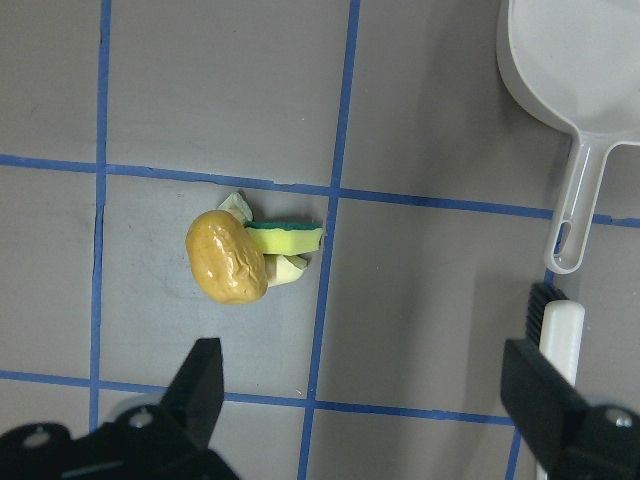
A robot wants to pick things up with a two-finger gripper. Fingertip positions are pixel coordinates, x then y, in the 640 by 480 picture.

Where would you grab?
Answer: [[183, 241], [276, 269]]

